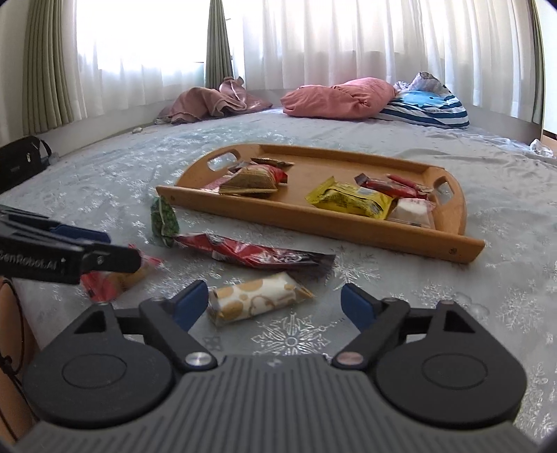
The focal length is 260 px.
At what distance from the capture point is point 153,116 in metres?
1.44

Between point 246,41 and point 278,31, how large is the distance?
26.6cm

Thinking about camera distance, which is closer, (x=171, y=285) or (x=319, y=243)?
(x=171, y=285)

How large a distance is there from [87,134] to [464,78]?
218.4 cm

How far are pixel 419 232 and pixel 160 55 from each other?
1.75m

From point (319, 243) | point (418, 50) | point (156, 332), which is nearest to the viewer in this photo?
point (156, 332)

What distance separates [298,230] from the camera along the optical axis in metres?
0.25

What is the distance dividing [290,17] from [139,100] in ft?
3.76

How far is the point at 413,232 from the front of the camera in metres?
0.20

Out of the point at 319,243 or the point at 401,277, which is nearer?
the point at 401,277

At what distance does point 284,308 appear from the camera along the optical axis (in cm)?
16.6

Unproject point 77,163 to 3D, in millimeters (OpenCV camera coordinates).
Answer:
(-665, -194, 666)

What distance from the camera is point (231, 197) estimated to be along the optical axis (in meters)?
0.27

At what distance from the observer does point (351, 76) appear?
4.756ft

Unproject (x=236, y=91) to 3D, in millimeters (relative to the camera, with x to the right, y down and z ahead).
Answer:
(-263, -862, 1553)

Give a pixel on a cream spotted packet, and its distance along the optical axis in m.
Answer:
(254,301), 0.157 m

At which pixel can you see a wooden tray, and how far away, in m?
(313, 223), 0.243 m

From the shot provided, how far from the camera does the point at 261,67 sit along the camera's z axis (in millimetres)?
1673

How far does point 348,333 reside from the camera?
14.5 cm
